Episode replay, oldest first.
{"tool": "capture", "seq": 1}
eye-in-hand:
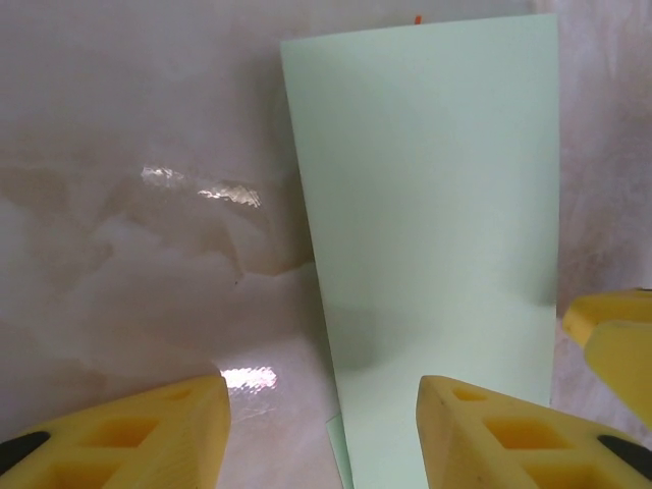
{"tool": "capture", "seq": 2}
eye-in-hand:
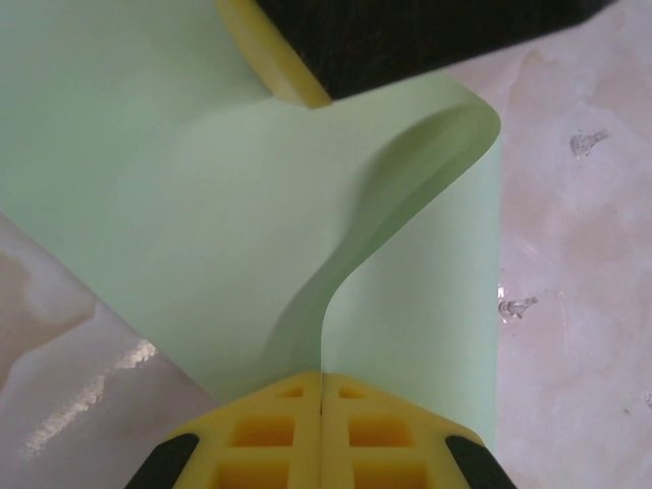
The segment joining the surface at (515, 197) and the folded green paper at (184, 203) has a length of 8.7 cm.
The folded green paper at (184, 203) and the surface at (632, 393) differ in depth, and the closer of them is the folded green paper at (184, 203).
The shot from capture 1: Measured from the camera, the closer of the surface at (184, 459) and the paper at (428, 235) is the surface at (184, 459).
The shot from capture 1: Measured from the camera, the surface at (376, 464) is 12.5 cm away.
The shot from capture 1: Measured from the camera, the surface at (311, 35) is 8.5 cm away.
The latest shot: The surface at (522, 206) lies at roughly 11.0 cm from the camera.
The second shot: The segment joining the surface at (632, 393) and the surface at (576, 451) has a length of 2.5 cm.
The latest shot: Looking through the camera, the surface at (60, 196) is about 8.5 cm away.
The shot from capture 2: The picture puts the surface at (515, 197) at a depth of 11.0 cm.
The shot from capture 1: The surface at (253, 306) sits 9.3 cm from the camera.
